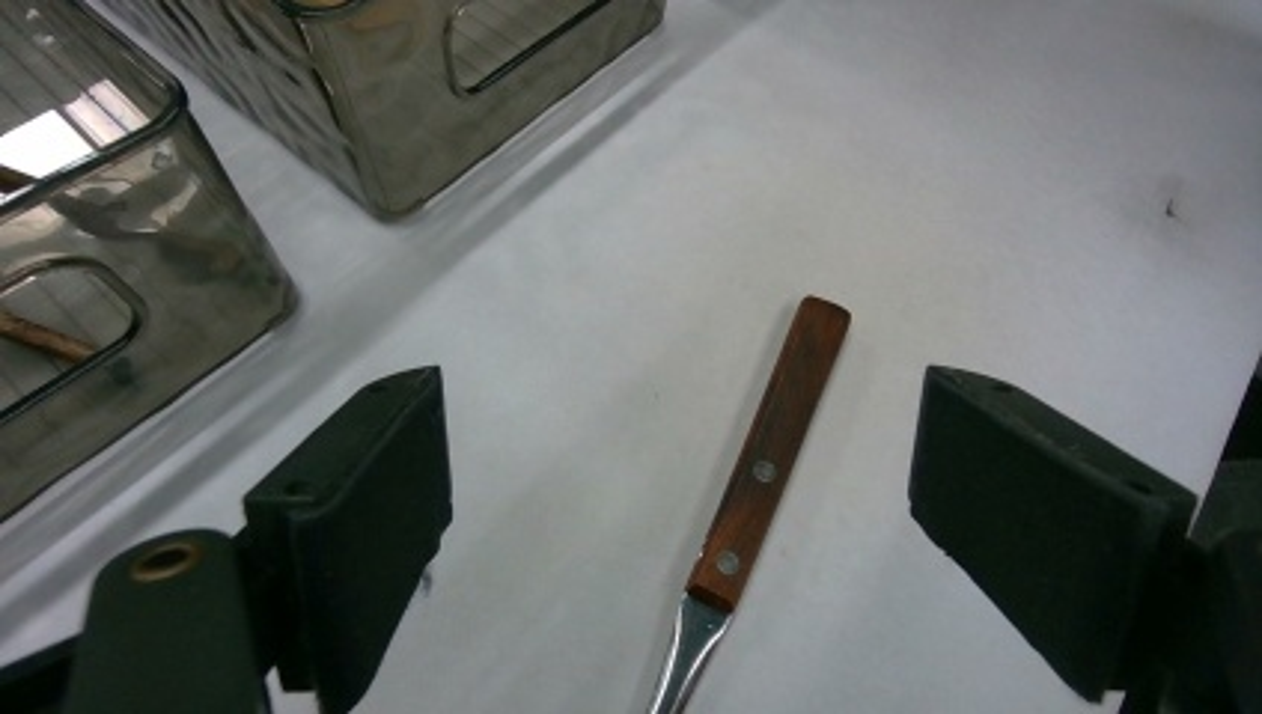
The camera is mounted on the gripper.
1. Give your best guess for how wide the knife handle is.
0.014 m
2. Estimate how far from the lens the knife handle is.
0.198 m
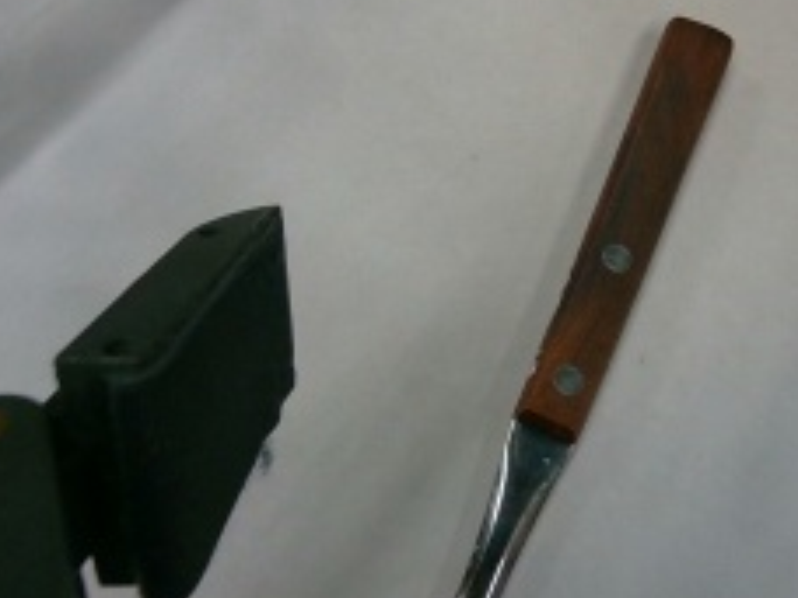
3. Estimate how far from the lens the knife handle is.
0.172 m
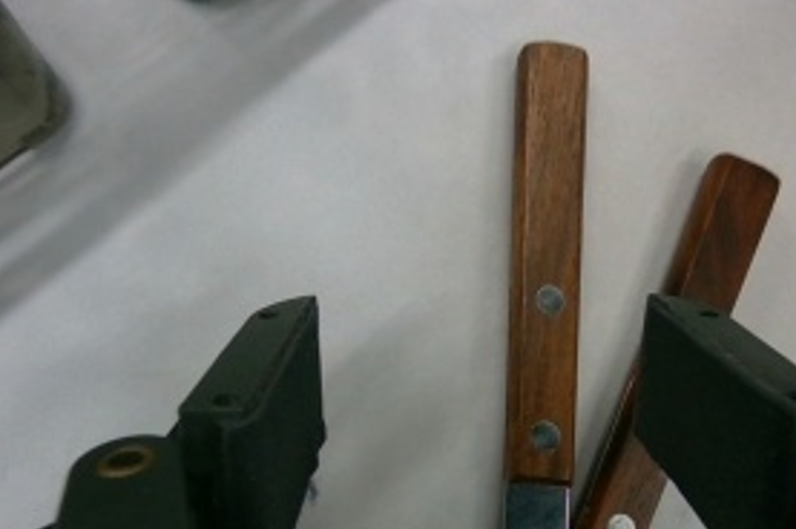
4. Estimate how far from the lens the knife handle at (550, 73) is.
0.140 m
